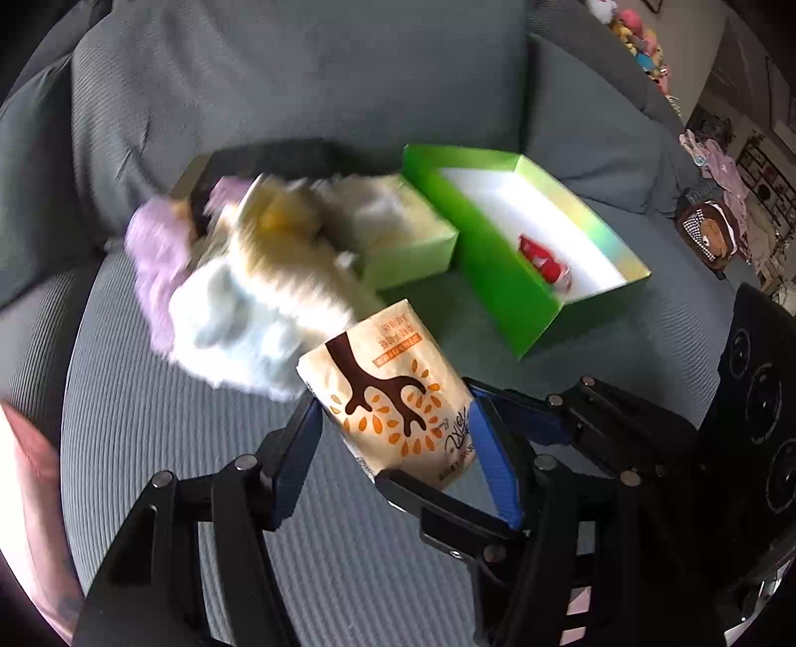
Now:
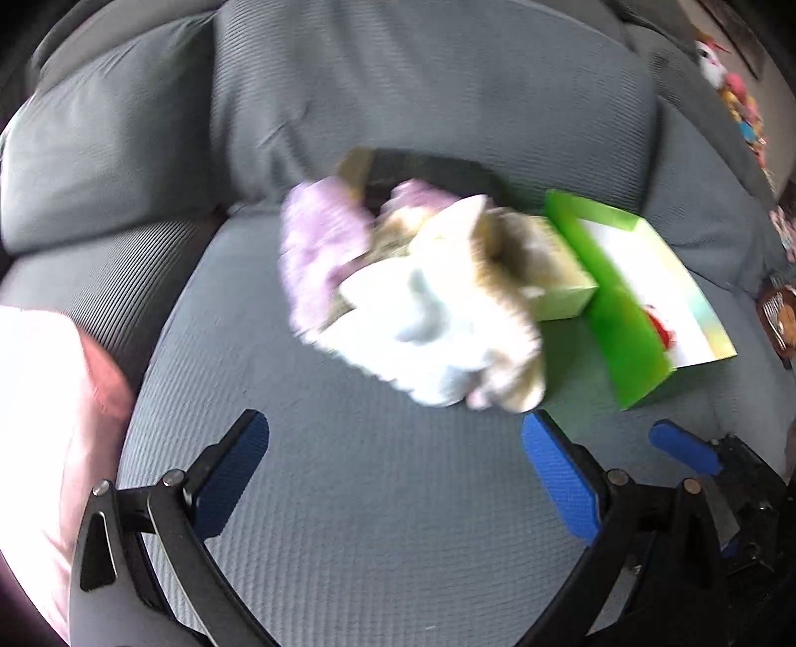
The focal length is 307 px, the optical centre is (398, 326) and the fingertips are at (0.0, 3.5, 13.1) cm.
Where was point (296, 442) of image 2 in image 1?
[176, 464]
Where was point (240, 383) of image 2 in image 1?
[126, 416]
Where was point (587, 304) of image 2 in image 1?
[453, 255]
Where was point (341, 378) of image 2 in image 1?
[200, 391]
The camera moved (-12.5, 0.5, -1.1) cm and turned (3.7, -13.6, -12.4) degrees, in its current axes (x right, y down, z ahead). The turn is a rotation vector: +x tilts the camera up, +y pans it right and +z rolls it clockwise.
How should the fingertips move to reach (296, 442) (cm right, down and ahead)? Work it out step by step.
Match in image 1: (176, 464)
Lens distortion: too large to triangulate
Depth by eye ~ 19.4 cm
Right of the camera ~ -7.1 cm
Down from the camera ~ 8.1 cm
From the fingertips = (right, down, depth) - fingertips = (-7.1, 8.1, 19.4) - (0.0, 3.5, 13.1) = (-7.1, 4.6, 6.3) cm
Between the fingers? no
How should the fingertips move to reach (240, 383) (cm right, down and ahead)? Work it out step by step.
Match in image 1: (126, 416)
Lens distortion: too large to triangulate
Depth by eye ~ 21.7 cm
Right of the camera ~ -12.6 cm
Down from the camera ~ 4.5 cm
From the fingertips = (right, down, depth) - fingertips = (-12.6, 4.5, 21.7) - (0.0, 3.5, 13.1) = (-12.6, 1.0, 8.6) cm
Between the fingers? no
